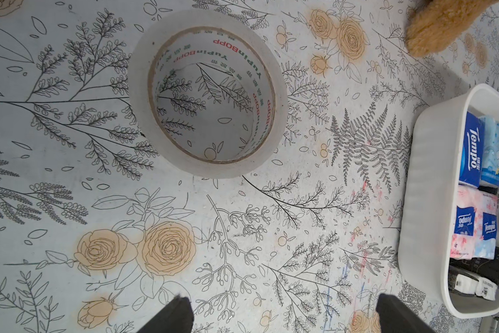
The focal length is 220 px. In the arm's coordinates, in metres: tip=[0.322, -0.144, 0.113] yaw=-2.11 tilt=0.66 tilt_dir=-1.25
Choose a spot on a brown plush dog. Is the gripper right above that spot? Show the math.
Brown plush dog: at (454, 9)
Where the gripper would land: (224, 244)
Gap right in the image ≈ 0.244 m
Gap up in the image ≈ 0.231 m
Image right, in the arm's axes = (cos(yaw), sin(yaw)) = (cos(-2.11), sin(-2.11)) = (-0.513, -0.858)
Image up, in the arm's axes = (-sin(yaw), cos(yaw)) = (0.858, -0.513)
Move = gap right × image right + gap up × image up = 0.244 × (-0.513, -0.858) + 0.231 × (0.858, -0.513) = (0.073, -0.328) m
Goal = tip + move = (0.322, -0.144) + (0.073, -0.328) = (0.395, -0.472) m
Distance to move = √(0.073² + (-0.328)²) = 0.336 m
Lined up (within 0.02 m)? 0.336 ≥ 0.02, so no
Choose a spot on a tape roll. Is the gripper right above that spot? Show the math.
Tape roll: at (209, 95)
Where the gripper would land: (224, 244)
Gap right in the image ≈ -0.012 m
Gap up in the image ≈ 0.116 m
Image right, in the arm's axes = (cos(yaw), sin(yaw)) = (cos(-2.11), sin(-2.11)) = (-0.513, -0.858)
Image up, in the arm's axes = (-sin(yaw), cos(yaw)) = (0.858, -0.513)
Move = gap right × image right + gap up × image up = -0.012 × (-0.513, -0.858) + 0.116 × (0.858, -0.513) = (0.106, -0.049) m
Goal = tip + move = (0.322, -0.144) + (0.106, -0.049) = (0.428, -0.193) m
Distance to move = √(0.106² + (-0.049)²) = 0.117 m
Lined up (within 0.02 m)? 0.117 ≥ 0.02, so no
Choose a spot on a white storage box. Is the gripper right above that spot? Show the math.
White storage box: at (439, 128)
Where the gripper would land: (224, 244)
Gap right in the image ≈ 0.234 m
Gap up in the image ≈ 0.107 m
Image right, in the arm's axes = (cos(yaw), sin(yaw)) = (cos(-2.11), sin(-2.11)) = (-0.513, -0.858)
Image up, in the arm's axes = (-sin(yaw), cos(yaw)) = (0.858, -0.513)
Move = gap right × image right + gap up × image up = 0.234 × (-0.513, -0.858) + 0.107 × (0.858, -0.513) = (-0.028, -0.256) m
Goal = tip + move = (0.322, -0.144) + (-0.028, -0.256) = (0.294, -0.400) m
Distance to move = √((-0.028)² + (-0.256)²) = 0.258 m
Lined up (within 0.02 m)? 0.258 ≥ 0.02, so no
